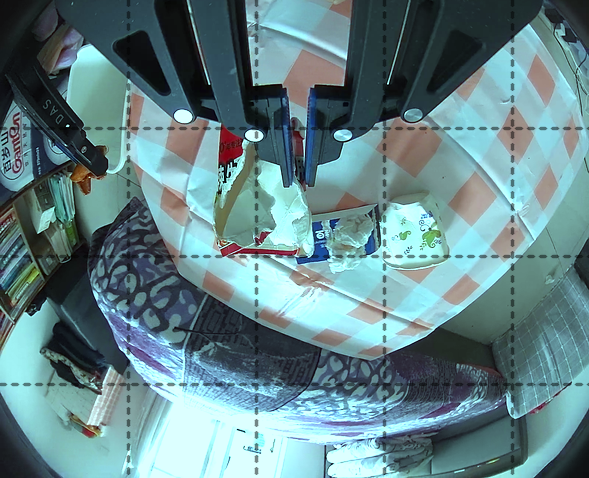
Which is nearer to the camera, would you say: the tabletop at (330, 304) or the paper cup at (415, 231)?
The paper cup

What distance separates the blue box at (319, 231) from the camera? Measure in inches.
9.9 inches

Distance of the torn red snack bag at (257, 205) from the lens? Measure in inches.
4.8 inches

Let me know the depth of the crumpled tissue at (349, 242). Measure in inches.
8.5 inches

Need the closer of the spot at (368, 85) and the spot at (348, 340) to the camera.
The spot at (368, 85)

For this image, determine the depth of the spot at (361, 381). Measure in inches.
16.9 inches

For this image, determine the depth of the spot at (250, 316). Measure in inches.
15.8 inches

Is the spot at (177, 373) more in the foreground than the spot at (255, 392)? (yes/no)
No

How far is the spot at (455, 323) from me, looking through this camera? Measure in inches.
29.0 inches

